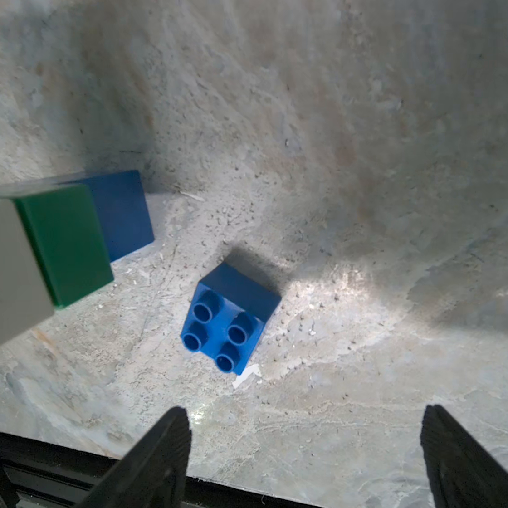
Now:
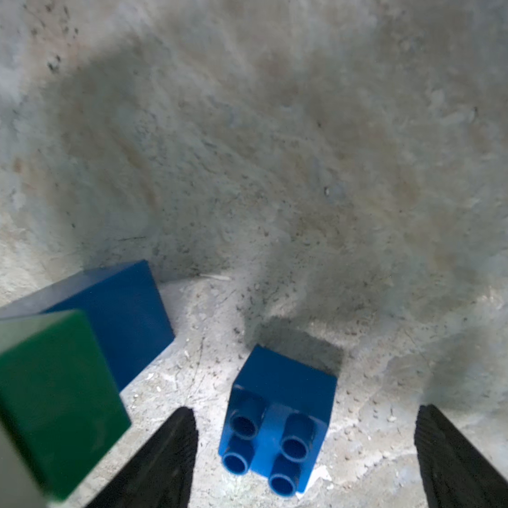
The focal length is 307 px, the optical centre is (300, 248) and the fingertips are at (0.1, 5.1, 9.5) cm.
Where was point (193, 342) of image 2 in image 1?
[168, 247]
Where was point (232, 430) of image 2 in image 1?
[192, 316]
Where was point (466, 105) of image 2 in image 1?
[395, 96]
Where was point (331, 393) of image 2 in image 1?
[270, 305]
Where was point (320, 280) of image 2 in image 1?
[273, 213]
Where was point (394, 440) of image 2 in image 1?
[312, 350]
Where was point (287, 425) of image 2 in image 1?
[234, 319]
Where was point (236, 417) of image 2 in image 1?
[196, 305]
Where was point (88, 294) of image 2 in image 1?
[91, 182]
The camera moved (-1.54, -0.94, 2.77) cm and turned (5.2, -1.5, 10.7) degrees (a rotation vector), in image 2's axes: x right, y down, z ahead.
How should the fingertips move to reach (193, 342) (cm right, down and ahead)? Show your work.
Match in image 1: (168, 247)
Lens distortion: small, but non-square pixels can throw off triangulation
Estimated depth ≈ 11.7 cm
Right of the camera ≈ -4.1 cm
Down from the camera ≈ 3.3 cm
From the fingertips = (right, down, depth) - fingertips = (-4.1, 3.3, 11.7) - (0.1, 5.1, 9.5) = (-4.2, -1.8, 2.2) cm
Between the fingers? no
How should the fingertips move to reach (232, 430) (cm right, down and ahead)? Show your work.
Match in image 1: (192, 316)
Lens distortion: small
Without the rotation = (192, 316) rotated by (-5.2, 1.5, -10.7) degrees = (215, 364)
Disparity in y = 364 - 430 = -66 px
Pixels from centre = 364 - 248 = 116 px
Depth = (focal length * move down - pixels from centre * move ahead) / disparity = (307 * (-0.94) - 116 * 2.77) / (-66) = (-288.58 - 321.32) / (-66) = -609.9 / (-66) = 9.2 cm
Right of the camera ≈ -2.1 cm
Down from the camera ≈ 5.1 cm
From the fingertips = (right, down, depth) - fingertips = (-2.1, 5.1, 9.2) - (0.1, 5.1, 9.5) = (-2.2, 0.0, -0.3) cm
Between the fingers? maybe
